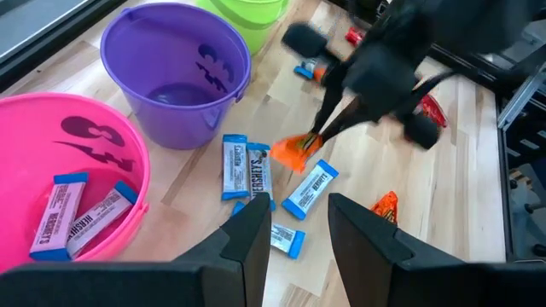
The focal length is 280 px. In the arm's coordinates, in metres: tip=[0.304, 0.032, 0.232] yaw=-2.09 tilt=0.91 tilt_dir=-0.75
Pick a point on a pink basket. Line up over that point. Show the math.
Pink basket: at (128, 162)
Spot straight below the gripper: (224, 275)
Error right in the picture ≈ -0.117 m
Error up in the picture ≈ 0.100 m
Picture right, in the arm's axes = (cos(yaw), sin(yaw)) = (cos(-2.09), sin(-2.09)) = (-0.496, -0.868)
Picture up, in the arm's axes = (-sin(yaw), cos(yaw)) = (0.868, -0.496)
Move = error right · picture right + error up · picture up = -0.117 · (-0.496, -0.868) + 0.100 · (0.868, -0.496) = (0.145, 0.052) m
Target = tip + move = (0.304, 0.032) + (0.145, 0.052) = (0.449, 0.084) m
Distance to move = √(0.145² + 0.052²) = 0.154 m
Lined up before the move (within 0.02 m)? 0.154 ≥ 0.02, so no
